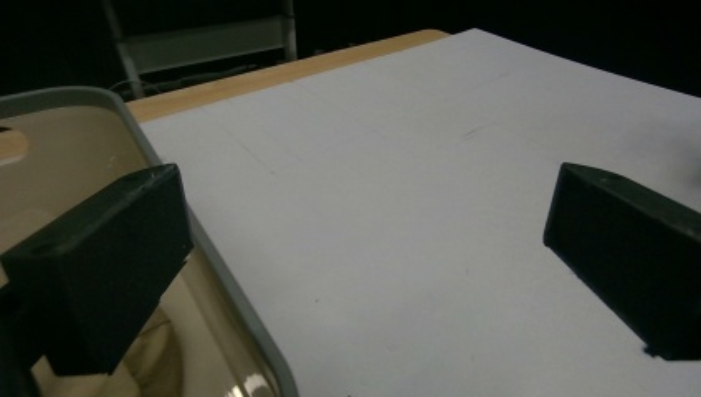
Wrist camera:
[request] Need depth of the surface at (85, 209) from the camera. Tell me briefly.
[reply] About 2.5 inches from the camera.
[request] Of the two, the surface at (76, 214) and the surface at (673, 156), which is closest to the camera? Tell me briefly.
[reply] The surface at (76, 214) is closer.
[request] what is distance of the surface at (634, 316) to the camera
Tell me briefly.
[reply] Looks like 2.6 inches.
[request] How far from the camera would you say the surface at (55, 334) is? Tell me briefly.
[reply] 2.1 inches, roughly.
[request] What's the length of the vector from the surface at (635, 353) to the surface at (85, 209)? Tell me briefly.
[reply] ~10.5 inches
